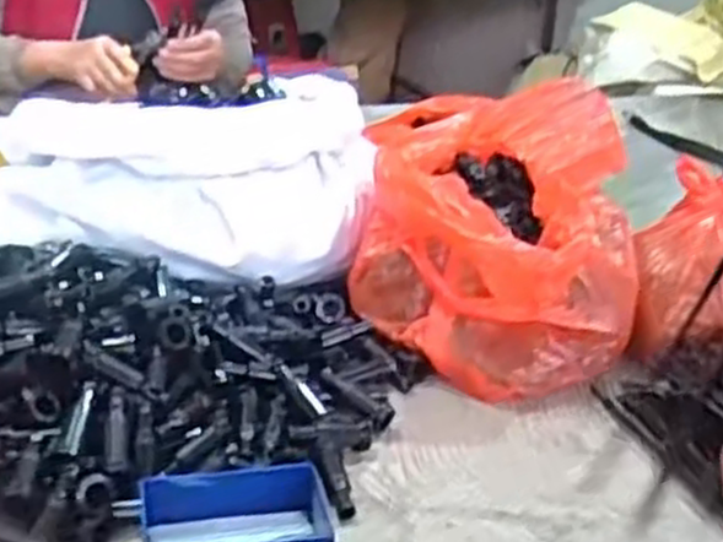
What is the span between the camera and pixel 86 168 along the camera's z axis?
90.2 cm

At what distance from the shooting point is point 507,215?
97.2cm

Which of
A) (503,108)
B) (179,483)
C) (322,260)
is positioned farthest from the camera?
(503,108)

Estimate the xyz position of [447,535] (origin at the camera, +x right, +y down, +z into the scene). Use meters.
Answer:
(0.059, 0.181, 0.665)

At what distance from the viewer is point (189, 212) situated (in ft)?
2.904

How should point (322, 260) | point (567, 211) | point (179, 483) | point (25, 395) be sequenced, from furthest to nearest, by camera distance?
1. point (322, 260)
2. point (567, 211)
3. point (25, 395)
4. point (179, 483)

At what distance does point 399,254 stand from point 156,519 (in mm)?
351

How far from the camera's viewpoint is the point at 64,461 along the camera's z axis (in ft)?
2.123

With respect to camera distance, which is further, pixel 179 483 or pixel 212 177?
pixel 212 177

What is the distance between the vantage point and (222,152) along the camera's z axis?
0.880 m

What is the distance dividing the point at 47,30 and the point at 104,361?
4.067 feet

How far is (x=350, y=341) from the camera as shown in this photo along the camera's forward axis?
34.71 inches

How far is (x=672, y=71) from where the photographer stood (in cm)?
217.2

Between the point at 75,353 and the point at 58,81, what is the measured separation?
1159mm

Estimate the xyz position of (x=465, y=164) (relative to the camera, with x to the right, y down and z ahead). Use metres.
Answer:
(0.111, -0.112, 1.048)

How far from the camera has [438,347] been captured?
2.783ft

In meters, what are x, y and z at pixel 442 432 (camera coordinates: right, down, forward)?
(0.065, 0.130, 0.790)

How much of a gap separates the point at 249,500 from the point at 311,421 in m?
0.127

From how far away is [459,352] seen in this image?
0.842 meters

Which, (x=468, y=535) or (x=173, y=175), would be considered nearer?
(x=468, y=535)

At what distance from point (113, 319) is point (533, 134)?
1.580 feet

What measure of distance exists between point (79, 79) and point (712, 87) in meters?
1.299
